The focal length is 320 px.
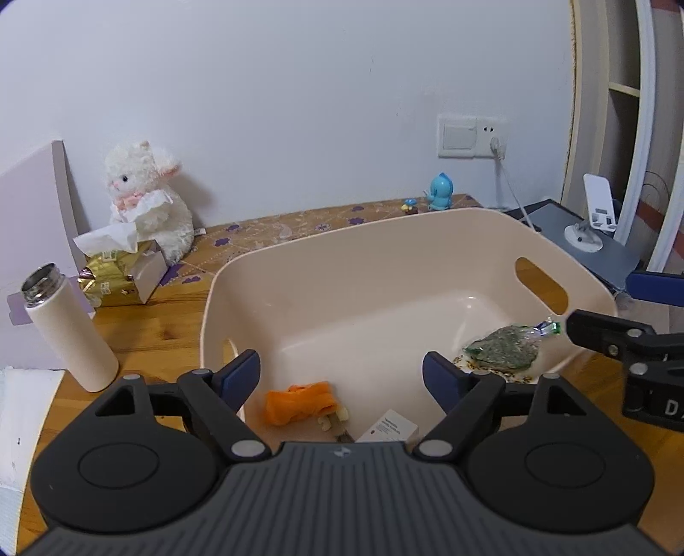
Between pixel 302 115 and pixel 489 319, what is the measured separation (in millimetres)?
458

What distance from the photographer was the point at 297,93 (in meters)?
0.50

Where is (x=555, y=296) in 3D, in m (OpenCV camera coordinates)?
(0.289, 0.025, 0.362)

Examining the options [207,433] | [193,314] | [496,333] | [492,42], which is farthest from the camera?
[492,42]

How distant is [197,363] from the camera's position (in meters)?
0.32

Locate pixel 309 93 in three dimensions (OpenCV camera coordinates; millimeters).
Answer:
(-60, -330, 499)

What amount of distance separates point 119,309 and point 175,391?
1.452ft

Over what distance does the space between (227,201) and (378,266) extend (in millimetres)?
403

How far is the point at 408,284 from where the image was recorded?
1.131 feet

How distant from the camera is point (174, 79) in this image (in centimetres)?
43.1

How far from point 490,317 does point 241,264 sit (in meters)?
0.28

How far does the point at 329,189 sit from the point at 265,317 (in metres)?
0.38

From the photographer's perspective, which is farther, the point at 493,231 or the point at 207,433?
the point at 493,231

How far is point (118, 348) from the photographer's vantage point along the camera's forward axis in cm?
34.2

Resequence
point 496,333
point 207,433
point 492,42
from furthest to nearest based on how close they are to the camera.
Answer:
point 492,42 > point 496,333 > point 207,433

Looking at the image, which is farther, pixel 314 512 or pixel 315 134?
pixel 315 134

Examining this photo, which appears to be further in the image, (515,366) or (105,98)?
(105,98)

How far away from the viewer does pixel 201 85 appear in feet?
1.48

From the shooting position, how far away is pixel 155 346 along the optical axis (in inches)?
13.58

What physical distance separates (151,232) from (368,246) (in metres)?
0.37

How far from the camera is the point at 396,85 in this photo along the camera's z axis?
0.51 metres

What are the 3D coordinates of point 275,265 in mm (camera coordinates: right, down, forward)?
(-62, -11, 285)

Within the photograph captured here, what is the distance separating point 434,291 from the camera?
0.36 meters
